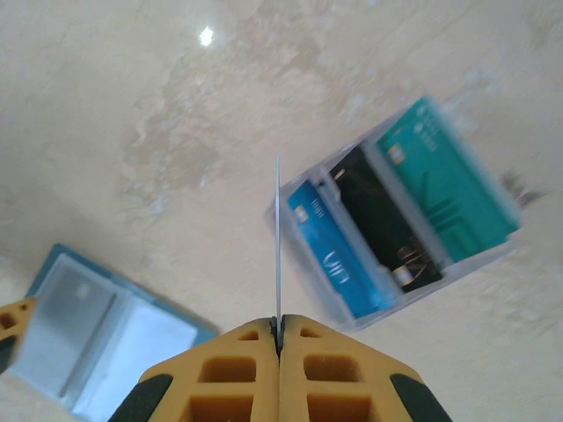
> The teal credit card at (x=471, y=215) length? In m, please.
0.090 meters
